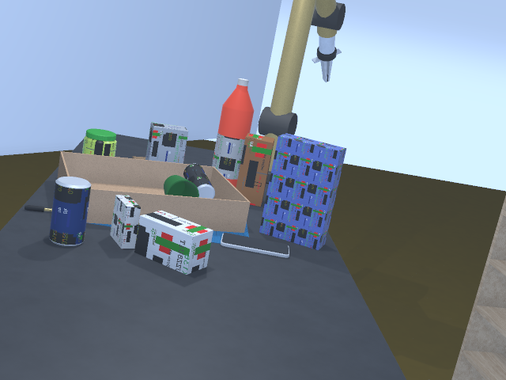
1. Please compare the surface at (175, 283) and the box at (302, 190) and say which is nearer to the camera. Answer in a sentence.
Looking at the surface at (175, 283) and the box at (302, 190), what sits nearer the lens is the surface at (175, 283).
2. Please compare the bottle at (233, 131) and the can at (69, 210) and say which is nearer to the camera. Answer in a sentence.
Looking at the bottle at (233, 131) and the can at (69, 210), what sits nearer the lens is the can.
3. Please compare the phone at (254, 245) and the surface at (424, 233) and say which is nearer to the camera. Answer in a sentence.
Looking at the phone at (254, 245) and the surface at (424, 233), what sits nearer the lens is the phone at (254, 245).
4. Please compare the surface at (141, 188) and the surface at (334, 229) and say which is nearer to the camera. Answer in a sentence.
Looking at the surface at (141, 188) and the surface at (334, 229), what sits nearer the lens is the surface at (141, 188).
